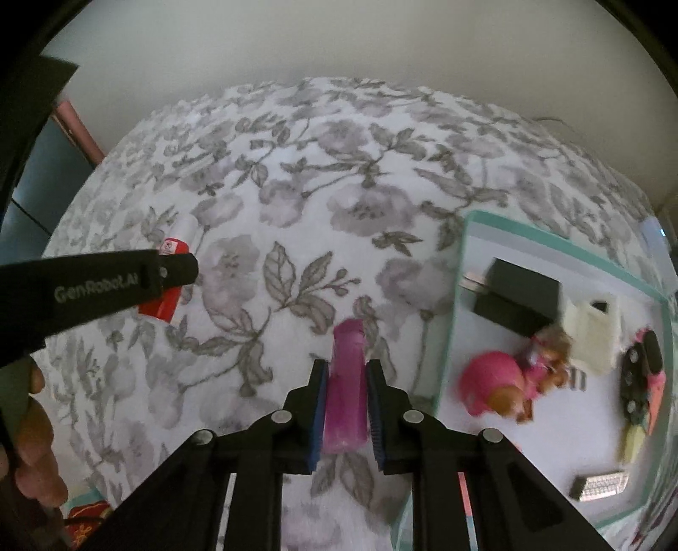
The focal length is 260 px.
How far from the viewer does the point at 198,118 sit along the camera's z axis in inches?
13.63

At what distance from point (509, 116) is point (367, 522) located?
0.500 meters

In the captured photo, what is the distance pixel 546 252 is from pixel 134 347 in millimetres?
380

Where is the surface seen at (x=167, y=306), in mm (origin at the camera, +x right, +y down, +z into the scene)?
(-101, 4, 126)

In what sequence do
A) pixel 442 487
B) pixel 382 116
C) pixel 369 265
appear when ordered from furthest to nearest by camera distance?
pixel 382 116
pixel 369 265
pixel 442 487

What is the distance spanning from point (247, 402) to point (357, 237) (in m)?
0.148

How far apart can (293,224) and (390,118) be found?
0.633 ft

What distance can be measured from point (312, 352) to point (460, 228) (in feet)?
0.500

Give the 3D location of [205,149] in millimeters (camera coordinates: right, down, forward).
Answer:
(-196, -212, 290)

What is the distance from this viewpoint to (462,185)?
21.1cm

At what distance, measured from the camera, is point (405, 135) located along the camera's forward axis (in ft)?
0.808

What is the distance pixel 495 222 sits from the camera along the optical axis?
16.7 centimetres

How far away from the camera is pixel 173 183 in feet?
0.883

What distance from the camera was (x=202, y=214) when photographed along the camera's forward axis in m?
0.236

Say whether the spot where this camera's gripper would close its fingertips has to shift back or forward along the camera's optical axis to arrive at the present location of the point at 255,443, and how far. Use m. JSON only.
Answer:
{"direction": "back", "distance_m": 0.071}

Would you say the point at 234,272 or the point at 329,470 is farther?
the point at 234,272

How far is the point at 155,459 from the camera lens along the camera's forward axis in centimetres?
14.8

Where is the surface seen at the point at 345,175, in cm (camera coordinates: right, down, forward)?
(0.3, -11.7, 22.8)

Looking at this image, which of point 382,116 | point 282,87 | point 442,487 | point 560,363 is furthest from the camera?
point 282,87

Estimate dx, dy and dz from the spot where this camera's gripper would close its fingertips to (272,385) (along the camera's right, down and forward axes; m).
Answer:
(-0.049, 0.022, 0.038)

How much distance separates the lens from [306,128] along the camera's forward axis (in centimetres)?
27.0

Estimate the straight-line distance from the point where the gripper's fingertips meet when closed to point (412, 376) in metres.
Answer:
0.055

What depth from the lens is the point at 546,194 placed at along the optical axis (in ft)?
0.658

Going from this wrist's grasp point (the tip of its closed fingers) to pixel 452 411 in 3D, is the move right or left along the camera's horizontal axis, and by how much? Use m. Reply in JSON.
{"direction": "right", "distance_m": 0.068}

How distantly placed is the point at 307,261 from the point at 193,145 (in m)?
0.311

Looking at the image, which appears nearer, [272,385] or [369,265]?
[272,385]

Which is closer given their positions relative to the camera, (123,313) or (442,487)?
(442,487)
